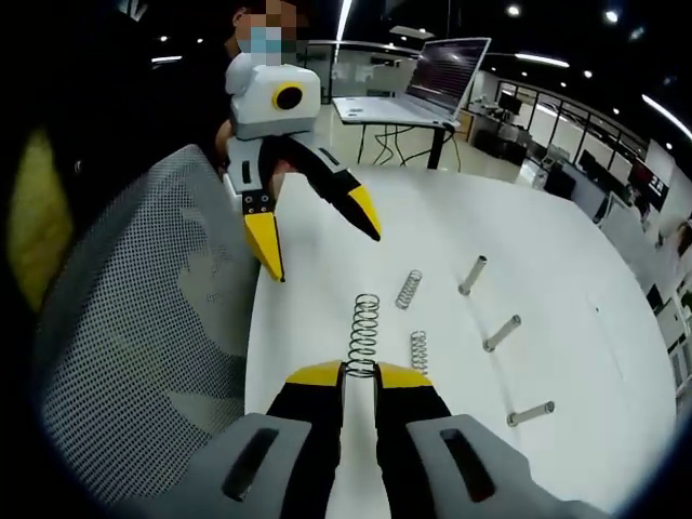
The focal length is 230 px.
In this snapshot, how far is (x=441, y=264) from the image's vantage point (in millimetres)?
303

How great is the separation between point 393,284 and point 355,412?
0.152m

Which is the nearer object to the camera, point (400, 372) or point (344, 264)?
point (400, 372)

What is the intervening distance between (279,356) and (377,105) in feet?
1.945

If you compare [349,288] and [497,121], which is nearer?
[349,288]

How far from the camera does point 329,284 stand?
26.5 centimetres

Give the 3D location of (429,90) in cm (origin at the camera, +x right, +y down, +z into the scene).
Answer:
(20.0, -46.5, 45.8)

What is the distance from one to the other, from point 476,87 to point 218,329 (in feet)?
21.324

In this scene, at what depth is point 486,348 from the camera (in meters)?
0.214

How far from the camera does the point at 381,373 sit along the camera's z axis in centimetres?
9.8

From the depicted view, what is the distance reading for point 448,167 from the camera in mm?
2690

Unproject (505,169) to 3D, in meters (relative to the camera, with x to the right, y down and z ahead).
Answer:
(2.721, -1.724, 3.232)

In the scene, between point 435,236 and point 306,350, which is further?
point 435,236

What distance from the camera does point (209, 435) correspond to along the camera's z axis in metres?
0.131

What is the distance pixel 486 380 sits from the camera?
0.619ft

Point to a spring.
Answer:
(364, 330)

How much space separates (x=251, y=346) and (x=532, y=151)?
235.78 inches

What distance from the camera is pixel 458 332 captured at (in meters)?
0.229
